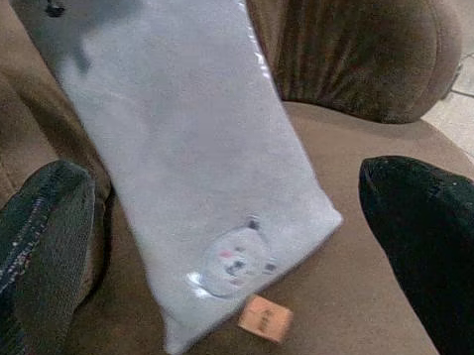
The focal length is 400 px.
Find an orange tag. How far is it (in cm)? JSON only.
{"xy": [267, 318], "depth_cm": 45.0}
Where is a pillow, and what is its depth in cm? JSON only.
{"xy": [187, 136], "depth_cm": 44.9}
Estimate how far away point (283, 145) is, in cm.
49.2
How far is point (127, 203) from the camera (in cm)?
43.6
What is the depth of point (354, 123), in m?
0.715
